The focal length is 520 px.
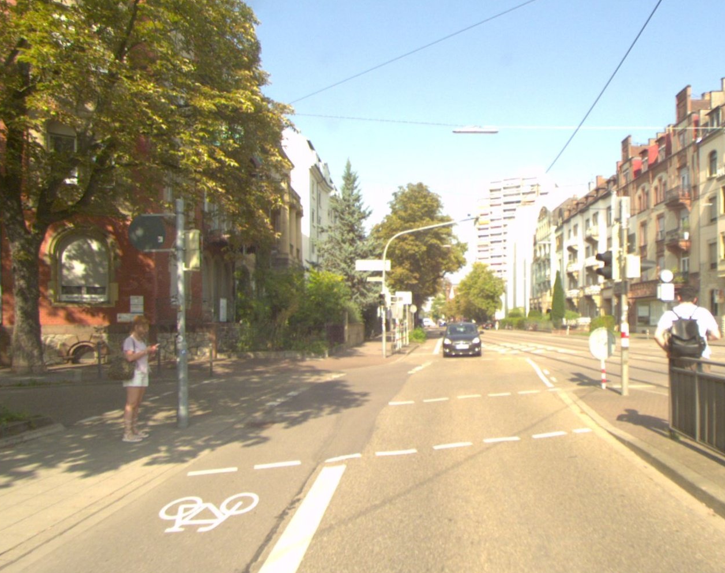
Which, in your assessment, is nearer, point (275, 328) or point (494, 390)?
point (494, 390)

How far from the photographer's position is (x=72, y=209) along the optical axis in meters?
19.3

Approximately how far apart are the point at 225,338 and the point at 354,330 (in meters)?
11.3

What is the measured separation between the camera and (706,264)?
3730 cm

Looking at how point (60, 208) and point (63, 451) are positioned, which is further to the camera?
point (60, 208)

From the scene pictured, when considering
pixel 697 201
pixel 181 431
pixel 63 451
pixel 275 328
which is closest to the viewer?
pixel 63 451

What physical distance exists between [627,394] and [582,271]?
199 feet

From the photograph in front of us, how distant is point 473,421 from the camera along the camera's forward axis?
8.46 metres

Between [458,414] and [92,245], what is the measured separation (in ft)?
50.7

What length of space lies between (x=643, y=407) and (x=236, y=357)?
15534 millimetres

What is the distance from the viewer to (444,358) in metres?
22.9

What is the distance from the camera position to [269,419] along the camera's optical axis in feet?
31.5

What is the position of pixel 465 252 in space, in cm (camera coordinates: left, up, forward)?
(-1359, 415, 6614)

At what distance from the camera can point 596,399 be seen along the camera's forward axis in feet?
32.3

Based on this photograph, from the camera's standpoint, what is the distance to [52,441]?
8124mm

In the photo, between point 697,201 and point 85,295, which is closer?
point 85,295

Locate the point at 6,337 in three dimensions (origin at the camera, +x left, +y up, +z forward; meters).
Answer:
(11.02, -1.71, 18.11)

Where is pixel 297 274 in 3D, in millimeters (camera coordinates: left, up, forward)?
(3505, 544, 31830)

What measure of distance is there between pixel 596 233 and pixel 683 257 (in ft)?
61.0

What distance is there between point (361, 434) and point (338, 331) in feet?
58.8

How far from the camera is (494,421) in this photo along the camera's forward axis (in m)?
8.45

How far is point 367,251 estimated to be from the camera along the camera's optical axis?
36.8 m

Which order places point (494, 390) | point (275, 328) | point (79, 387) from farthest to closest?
point (275, 328) > point (79, 387) > point (494, 390)
